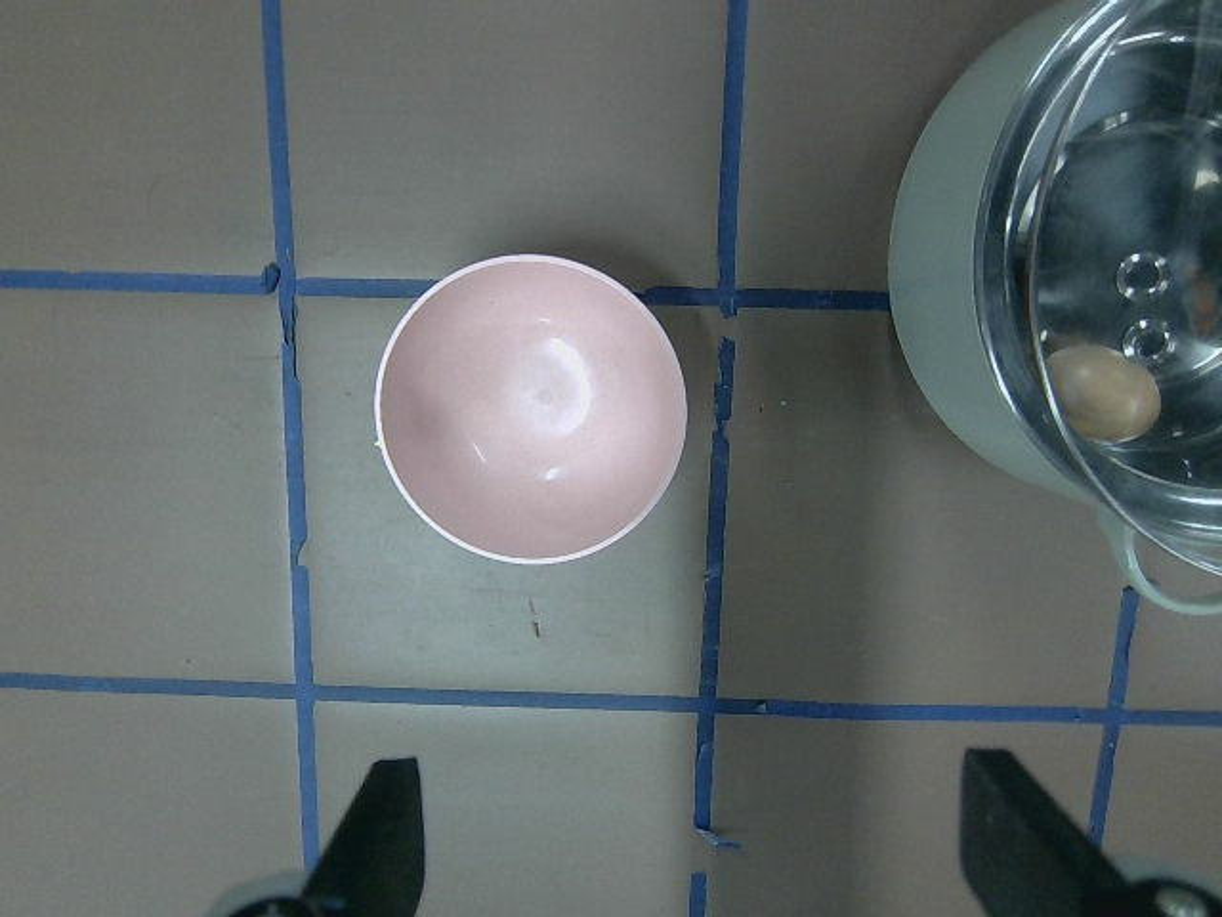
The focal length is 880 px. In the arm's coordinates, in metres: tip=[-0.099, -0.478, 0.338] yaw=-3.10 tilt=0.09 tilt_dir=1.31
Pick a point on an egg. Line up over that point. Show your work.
Egg: pixel (1110, 402)
Where the gripper would land: (656, 475)
Error right in the picture ≈ 0.215 m
Error up in the picture ≈ 0.034 m
Picture right, in the arm's axes = (cos(yaw), sin(yaw)) = (cos(-3.10), sin(-3.10)) = (-0.999, -0.042)
Picture up, in the arm's axes = (-sin(yaw), cos(yaw)) = (0.042, -0.999)
Move = error right × picture right + error up × picture up = 0.215 × (-0.999, -0.042) + 0.034 × (0.042, -0.999) = (-0.213, -0.043) m
Target = tip + move = (-0.099, -0.478) + (-0.213, -0.043) = (-0.312, -0.521) m
Length of the move = √((-0.213)² + (-0.043)²) = 0.217 m
Lined up before moving (within 0.02 m)? 0.217 ≥ 0.02, so no
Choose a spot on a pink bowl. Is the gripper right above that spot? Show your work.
Pink bowl: pixel (531, 402)
Where the gripper would land: (656, 475)
Error right in the picture ≈ -0.067 m
Error up in the picture ≈ 0.029 m
Picture right, in the arm's axes = (cos(yaw), sin(yaw)) = (cos(-3.10), sin(-3.10)) = (-0.999, -0.042)
Picture up, in the arm's axes = (-sin(yaw), cos(yaw)) = (0.042, -0.999)
Move = error right × picture right + error up × picture up = -0.067 × (-0.999, -0.042) + 0.029 × (0.042, -0.999) = (0.068, -0.026) m
Target = tip + move = (-0.099, -0.478) + (0.068, -0.026) = (-0.031, -0.504) m
Length of the move = √(0.068² + (-0.026)²) = 0.073 m
Lined up (within 0.02 m)? 0.073 ≥ 0.02, so no
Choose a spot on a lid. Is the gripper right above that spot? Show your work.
Lid: pixel (1121, 218)
Where the gripper would land: (656, 475)
Error right in the picture ≈ 0.225 m
Error up in the picture ≈ 0.120 m
Picture right, in the arm's axes = (cos(yaw), sin(yaw)) = (cos(-3.10), sin(-3.10)) = (-0.999, -0.042)
Picture up, in the arm's axes = (-sin(yaw), cos(yaw)) = (0.042, -0.999)
Move = error right × picture right + error up × picture up = 0.225 × (-0.999, -0.042) + 0.120 × (0.042, -0.999) = (-0.220, -0.129) m
Target = tip + move = (-0.099, -0.478) + (-0.220, -0.129) = (-0.319, -0.607) m
Length of the move = √((-0.220)² + (-0.129)²) = 0.255 m
Lined up (within 0.02 m)? 0.255 ≥ 0.02, so no
